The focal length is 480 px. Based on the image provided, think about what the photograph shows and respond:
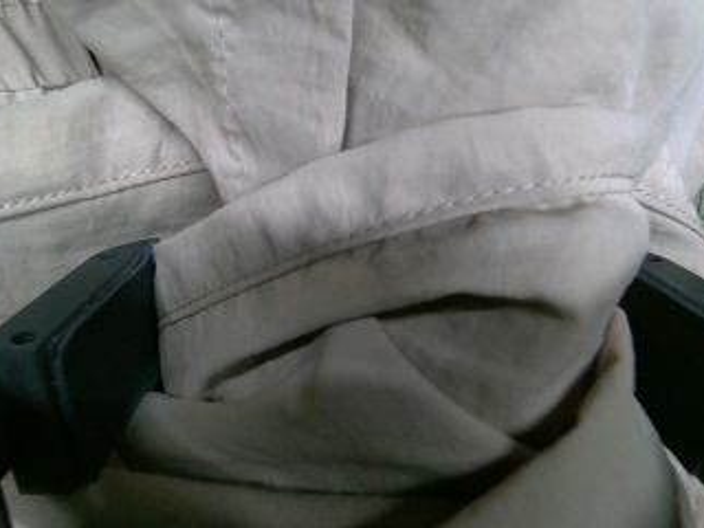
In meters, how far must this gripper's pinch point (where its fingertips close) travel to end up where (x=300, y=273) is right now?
0.03

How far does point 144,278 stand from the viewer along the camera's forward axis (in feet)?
0.28

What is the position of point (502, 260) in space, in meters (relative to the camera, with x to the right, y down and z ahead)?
(0.023, -0.001, 0.075)

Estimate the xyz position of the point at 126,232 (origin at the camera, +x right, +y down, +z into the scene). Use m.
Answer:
(-0.047, -0.007, 0.099)

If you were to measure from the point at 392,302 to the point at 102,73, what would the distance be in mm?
77

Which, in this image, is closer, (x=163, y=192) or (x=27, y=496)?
(x=27, y=496)

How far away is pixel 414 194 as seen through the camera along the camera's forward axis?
0.08 meters

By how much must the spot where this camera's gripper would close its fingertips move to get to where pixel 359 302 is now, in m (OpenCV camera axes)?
(-0.006, 0.004, -0.032)

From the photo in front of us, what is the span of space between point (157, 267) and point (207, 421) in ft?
0.10

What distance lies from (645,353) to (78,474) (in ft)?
0.30

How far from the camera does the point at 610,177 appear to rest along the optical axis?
0.08m

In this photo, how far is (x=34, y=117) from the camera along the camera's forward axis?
0.306 ft

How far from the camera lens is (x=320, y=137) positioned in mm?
87

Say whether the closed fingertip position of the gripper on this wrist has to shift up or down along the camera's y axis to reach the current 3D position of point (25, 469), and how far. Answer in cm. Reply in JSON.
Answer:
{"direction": "down", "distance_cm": 2.8}

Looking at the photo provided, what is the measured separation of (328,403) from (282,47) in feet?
0.20

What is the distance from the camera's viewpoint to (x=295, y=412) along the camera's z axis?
77 millimetres

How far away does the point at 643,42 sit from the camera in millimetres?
82

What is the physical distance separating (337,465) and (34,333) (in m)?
0.05

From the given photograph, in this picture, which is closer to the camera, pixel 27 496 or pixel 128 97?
pixel 27 496

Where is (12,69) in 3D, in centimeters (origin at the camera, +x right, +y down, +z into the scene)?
(-7.0, -4.0, 9.6)

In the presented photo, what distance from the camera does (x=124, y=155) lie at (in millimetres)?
96

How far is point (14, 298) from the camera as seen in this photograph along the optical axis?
9.6cm

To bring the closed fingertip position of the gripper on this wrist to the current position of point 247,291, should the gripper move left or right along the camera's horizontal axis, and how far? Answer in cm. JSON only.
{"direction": "left", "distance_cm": 2.6}

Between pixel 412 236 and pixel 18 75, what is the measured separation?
0.09m
